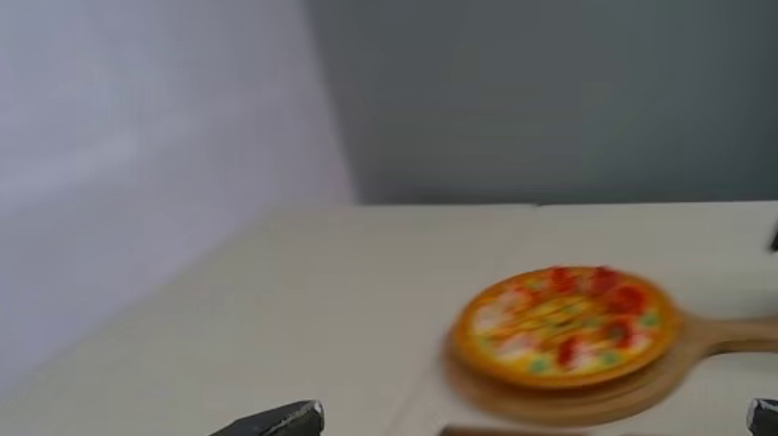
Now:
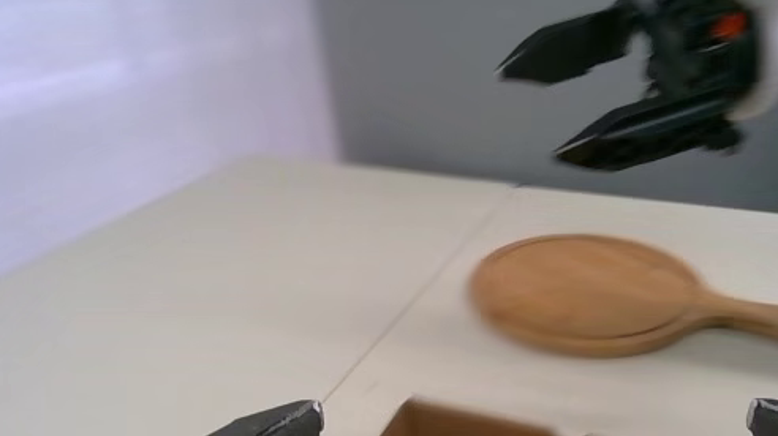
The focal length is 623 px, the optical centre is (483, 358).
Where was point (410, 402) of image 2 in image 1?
[447, 428]
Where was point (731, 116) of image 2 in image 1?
moved
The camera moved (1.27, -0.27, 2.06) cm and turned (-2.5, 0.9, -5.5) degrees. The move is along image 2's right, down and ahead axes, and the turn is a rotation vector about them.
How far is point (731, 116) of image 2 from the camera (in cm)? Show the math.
In image 1: it moved, so can't triangulate
Estimated depth ≈ 26.9 cm
